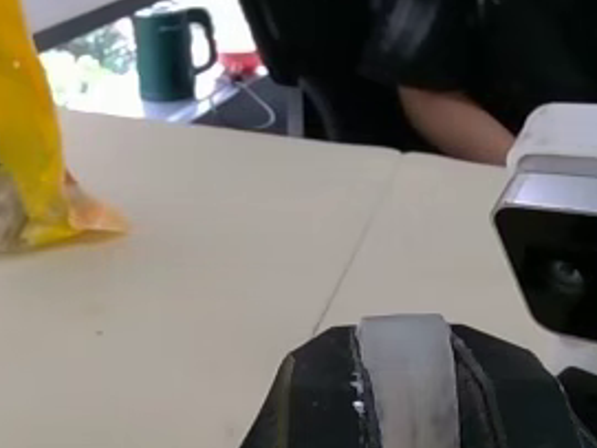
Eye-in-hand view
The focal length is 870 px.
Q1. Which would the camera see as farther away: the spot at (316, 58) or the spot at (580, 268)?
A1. The spot at (316, 58).

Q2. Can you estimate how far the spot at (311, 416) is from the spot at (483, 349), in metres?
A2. ~0.024 m.

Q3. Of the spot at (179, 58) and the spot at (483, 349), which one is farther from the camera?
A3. The spot at (179, 58).

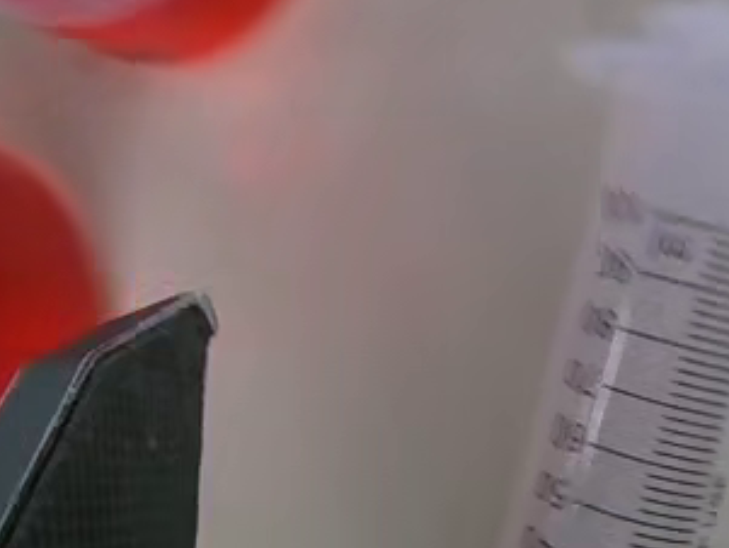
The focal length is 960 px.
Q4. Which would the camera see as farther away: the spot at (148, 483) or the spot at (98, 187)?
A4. The spot at (98, 187).

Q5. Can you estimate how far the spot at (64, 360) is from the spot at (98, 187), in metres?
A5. ~0.109 m.

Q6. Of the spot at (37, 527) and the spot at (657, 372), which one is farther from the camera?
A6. The spot at (657, 372).

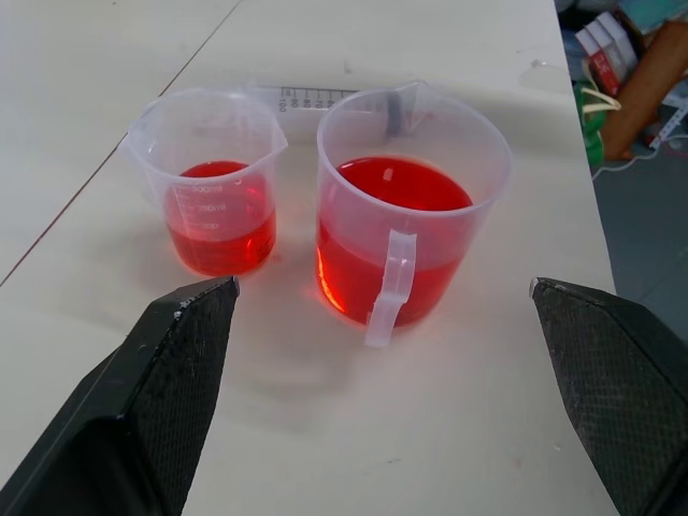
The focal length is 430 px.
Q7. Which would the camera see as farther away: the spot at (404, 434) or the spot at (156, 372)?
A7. The spot at (404, 434).

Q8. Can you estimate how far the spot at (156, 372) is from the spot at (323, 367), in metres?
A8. ~0.181 m.

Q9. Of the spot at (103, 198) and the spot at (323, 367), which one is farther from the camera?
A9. The spot at (103, 198).

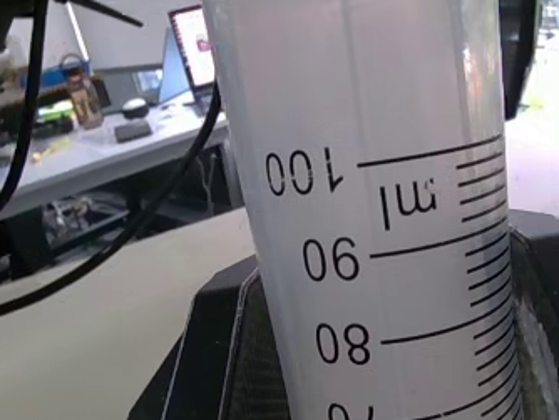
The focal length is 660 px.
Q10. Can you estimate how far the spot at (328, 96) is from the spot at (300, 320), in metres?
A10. ~0.026 m.

